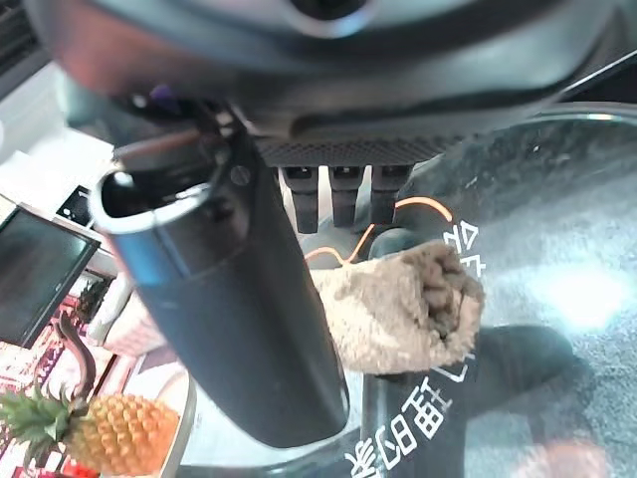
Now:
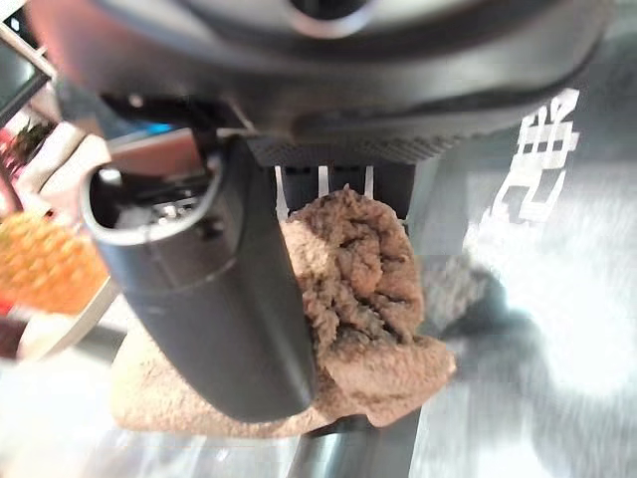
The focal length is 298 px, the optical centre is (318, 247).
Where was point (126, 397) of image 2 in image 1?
out of view
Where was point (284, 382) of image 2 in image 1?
on the gripper
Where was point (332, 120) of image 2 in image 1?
on the gripper
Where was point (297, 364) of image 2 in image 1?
on the gripper
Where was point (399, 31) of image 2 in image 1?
on the gripper
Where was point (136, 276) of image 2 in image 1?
on the gripper
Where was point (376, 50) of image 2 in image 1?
on the gripper
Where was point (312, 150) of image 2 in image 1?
on the gripper
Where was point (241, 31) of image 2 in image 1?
on the gripper
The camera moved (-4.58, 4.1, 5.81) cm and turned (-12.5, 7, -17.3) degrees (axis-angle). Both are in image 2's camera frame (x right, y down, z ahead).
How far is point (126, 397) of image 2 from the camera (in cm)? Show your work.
In image 1: out of view, so can't triangulate
Estimated depth ≈ 10.6 cm
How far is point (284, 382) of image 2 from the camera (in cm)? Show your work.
In image 1: it moves with the camera, so can't triangulate
Estimated depth ≈ 7.0 cm
